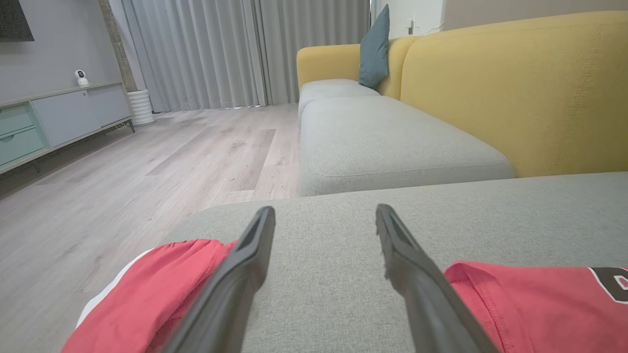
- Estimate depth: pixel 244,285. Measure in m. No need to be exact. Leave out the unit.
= 0.07
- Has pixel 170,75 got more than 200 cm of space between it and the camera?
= Yes.
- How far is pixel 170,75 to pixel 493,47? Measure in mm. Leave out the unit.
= 3834
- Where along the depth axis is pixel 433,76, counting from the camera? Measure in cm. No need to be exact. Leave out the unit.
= 118
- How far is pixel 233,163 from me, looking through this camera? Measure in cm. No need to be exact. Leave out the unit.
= 172
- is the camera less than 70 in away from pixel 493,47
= Yes.
